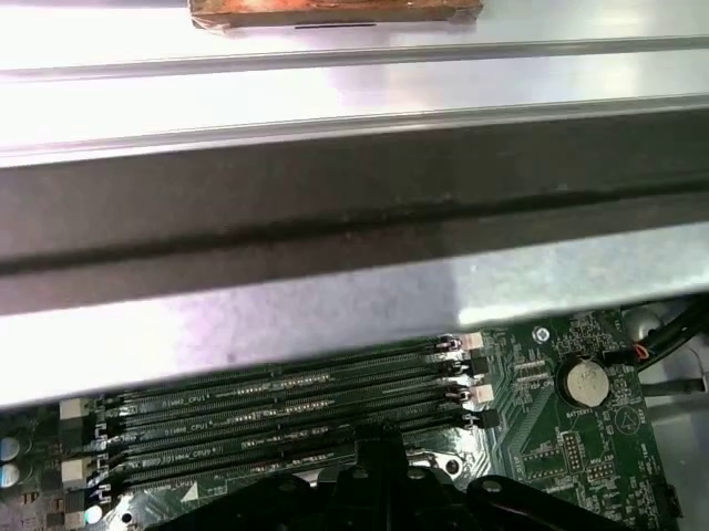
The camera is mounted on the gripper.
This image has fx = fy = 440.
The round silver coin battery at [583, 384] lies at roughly 7 inches from the camera.
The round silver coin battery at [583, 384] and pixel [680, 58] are 9 inches apart.
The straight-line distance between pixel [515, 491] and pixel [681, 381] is 7 inches.
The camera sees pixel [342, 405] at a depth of 7 inches.
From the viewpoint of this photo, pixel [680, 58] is 10 inches away.
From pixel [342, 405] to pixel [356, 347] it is 6 inches.
